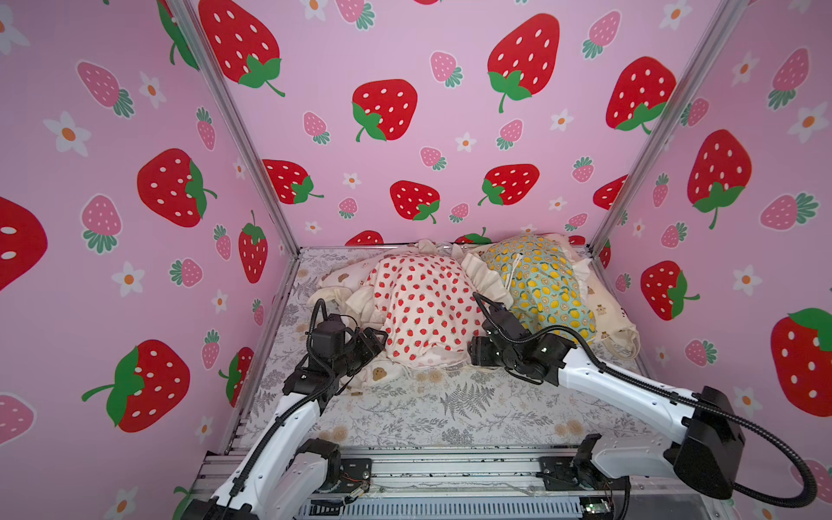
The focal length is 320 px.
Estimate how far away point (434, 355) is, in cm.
87.6
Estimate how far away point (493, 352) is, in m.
0.70
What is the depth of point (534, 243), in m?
0.95
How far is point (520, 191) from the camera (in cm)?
110.0
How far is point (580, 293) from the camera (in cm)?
86.6
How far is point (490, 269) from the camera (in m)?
0.95
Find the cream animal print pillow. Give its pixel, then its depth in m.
(614, 326), 0.933 m
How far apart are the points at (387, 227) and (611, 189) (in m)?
0.80
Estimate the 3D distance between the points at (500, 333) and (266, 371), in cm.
72.0
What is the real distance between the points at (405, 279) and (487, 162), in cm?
47.4
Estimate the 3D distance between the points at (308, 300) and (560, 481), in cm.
85.6
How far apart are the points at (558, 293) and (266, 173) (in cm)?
95.8
